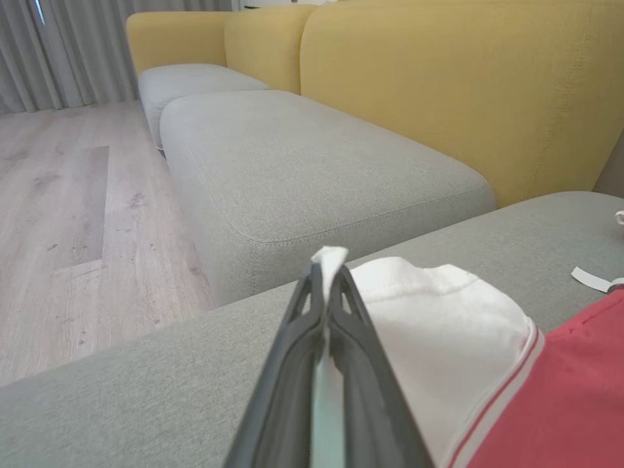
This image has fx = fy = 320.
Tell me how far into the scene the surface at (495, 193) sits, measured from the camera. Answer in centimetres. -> It's 68.4 centimetres away.
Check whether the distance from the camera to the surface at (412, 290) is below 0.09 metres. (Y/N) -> N.
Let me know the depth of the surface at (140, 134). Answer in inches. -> Close to 79.2 inches.
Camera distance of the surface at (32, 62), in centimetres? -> It's about 250.3 centimetres away.
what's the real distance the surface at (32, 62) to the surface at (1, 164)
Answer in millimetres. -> I'd say 1457 millimetres.
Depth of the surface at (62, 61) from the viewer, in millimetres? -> The depth is 2571 millimetres.
